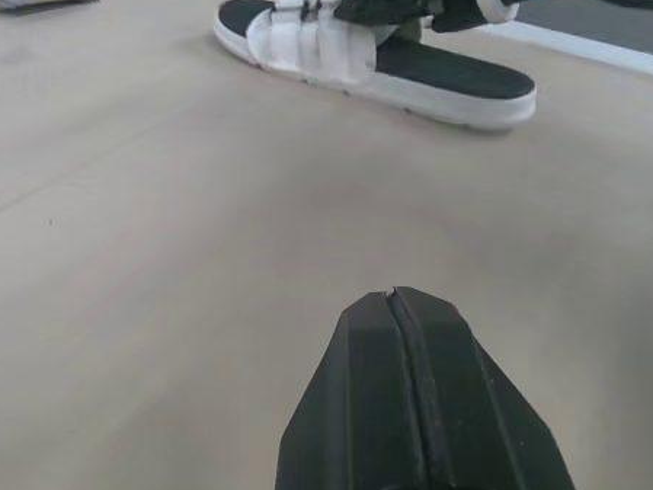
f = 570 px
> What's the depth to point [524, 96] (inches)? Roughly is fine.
roughly 16 in
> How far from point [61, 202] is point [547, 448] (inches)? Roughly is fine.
roughly 12 in
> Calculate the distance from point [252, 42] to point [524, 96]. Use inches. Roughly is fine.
roughly 8 in
